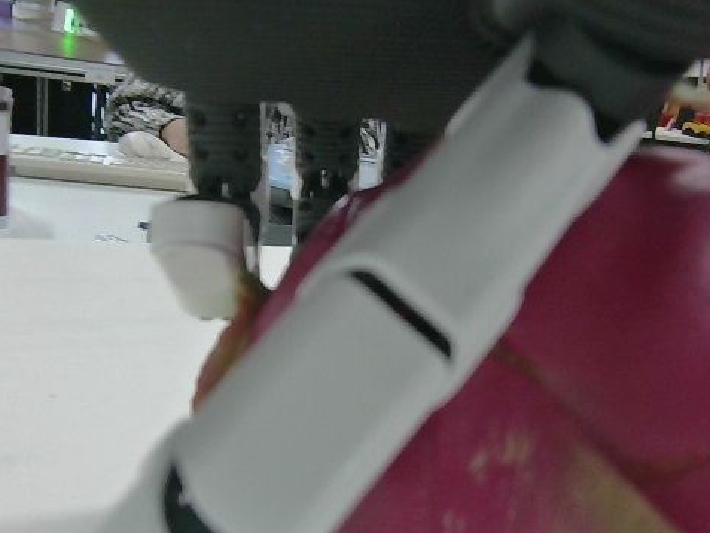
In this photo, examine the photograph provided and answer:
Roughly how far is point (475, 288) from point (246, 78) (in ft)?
0.145

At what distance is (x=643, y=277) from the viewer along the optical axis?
8.0 centimetres

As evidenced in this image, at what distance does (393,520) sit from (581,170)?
4.9cm

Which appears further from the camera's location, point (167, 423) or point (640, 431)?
point (167, 423)

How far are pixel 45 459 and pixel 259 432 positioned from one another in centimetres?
25.2

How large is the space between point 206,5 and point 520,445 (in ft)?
0.206

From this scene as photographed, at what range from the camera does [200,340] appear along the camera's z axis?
0.394m

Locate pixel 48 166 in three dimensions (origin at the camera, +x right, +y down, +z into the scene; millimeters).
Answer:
(-404, -132, 898)

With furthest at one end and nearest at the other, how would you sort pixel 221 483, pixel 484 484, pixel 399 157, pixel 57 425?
pixel 57 425, pixel 399 157, pixel 484 484, pixel 221 483

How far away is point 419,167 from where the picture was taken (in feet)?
0.254

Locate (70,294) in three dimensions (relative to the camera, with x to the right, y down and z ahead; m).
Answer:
(-0.175, 0.017, 0.417)

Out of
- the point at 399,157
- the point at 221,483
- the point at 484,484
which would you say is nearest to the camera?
the point at 221,483

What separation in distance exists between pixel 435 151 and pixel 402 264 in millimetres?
19

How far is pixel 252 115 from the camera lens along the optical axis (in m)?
0.128

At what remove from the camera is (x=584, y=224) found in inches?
3.37

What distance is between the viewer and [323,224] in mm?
104

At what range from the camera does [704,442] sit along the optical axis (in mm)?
73

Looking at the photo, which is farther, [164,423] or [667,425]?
[164,423]

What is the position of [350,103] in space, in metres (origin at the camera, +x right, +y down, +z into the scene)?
(-0.001, -0.022, 0.093)

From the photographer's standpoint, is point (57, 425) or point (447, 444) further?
point (57, 425)

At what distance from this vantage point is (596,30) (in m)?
0.068

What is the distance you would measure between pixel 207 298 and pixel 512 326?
0.062m

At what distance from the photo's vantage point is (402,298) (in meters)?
0.065
